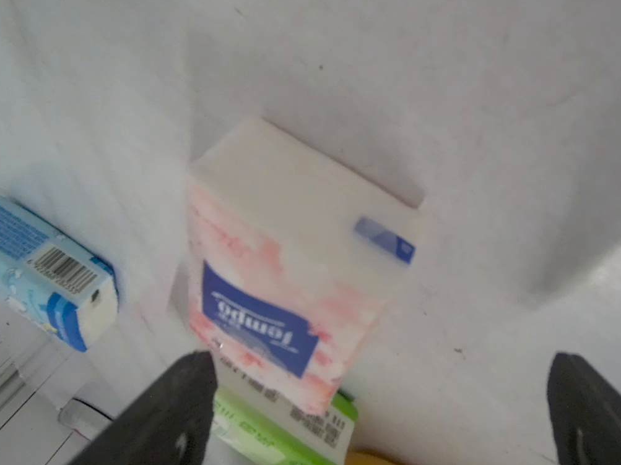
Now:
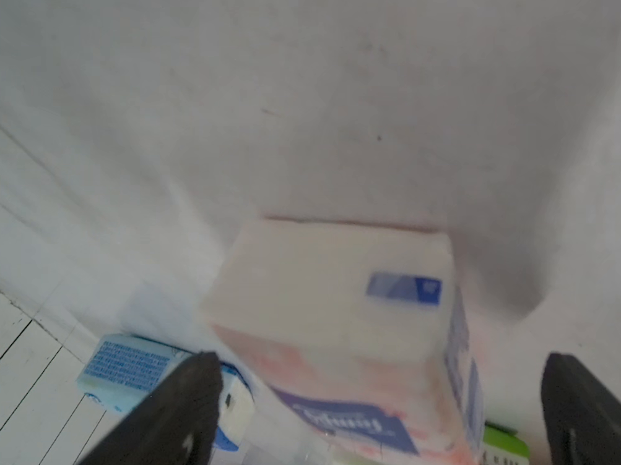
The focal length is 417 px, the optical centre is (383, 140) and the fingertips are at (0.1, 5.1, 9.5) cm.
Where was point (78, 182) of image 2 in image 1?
[37, 19]
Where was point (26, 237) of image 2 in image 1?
out of view
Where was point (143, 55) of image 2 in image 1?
out of view
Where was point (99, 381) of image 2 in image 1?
out of view
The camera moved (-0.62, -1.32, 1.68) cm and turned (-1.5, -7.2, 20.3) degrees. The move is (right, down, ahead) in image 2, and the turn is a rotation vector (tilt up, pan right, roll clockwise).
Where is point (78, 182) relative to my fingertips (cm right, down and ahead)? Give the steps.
Same point in image 1: (37, 19)
Lens distortion: small, but non-square pixels can throw off triangulation
Estimated depth ≈ 11.9 cm
Right of the camera = (x - centre x) · depth / focal length = (78 - 383) · 11.9 / 417 = -8.7 cm
Down from the camera = (y - centre y) · depth / focal length = (182 - 140) · 11.9 / 417 = 1.2 cm
Offset = (right, down, depth) - fingertips = (-8.7, 1.2, 11.9) - (0.1, 5.1, 9.5) = (-8.8, -3.9, 2.4) cm
Between the fingers? no
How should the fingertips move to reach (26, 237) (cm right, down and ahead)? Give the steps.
Same point in image 1: out of view, so can't triangulate
Estimated depth ≈ 16.3 cm
Right of the camera ≈ -14.0 cm
Down from the camera ≈ 3.5 cm
Offset = (right, down, depth) - fingertips = (-14.0, 3.5, 16.3) - (0.1, 5.1, 9.5) = (-14.1, -1.6, 6.8) cm
Between the fingers? no
